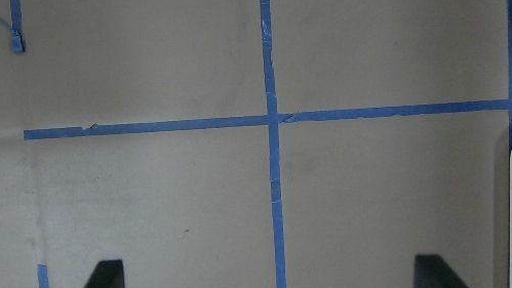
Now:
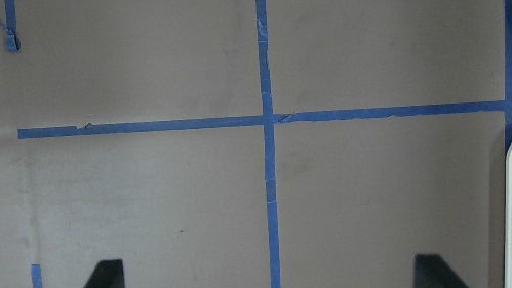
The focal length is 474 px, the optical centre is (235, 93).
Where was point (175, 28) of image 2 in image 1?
[180, 28]
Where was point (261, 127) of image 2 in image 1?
[265, 127]
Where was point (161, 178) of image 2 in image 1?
[166, 179]
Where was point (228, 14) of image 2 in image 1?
[232, 15]
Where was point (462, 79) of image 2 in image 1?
[465, 78]
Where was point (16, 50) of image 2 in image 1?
[22, 51]
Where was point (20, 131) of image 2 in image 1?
[25, 132]
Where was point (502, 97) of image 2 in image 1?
[505, 96]
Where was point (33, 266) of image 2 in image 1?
[39, 267]
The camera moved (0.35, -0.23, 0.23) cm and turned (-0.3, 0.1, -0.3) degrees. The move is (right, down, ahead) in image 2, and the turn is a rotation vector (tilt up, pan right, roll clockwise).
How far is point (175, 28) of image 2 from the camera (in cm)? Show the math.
Same point in image 1: (180, 28)
Lens distortion: small
With the camera's turn undone = (180, 28) rotated by (0.3, -0.1, 0.3) degrees = (179, 25)
Shift in x = 179 - 175 = 4 px, too small to triangulate
Estimated depth: about 46.3 cm
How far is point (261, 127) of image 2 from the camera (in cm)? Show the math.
Same point in image 1: (265, 127)
Lens distortion: small
With the camera's turn undone = (265, 127) rotated by (0.3, -0.1, 0.3) degrees = (264, 125)
Shift in x = 264 - 261 = 3 px, too small to triangulate
Estimated depth: about 47.3 cm
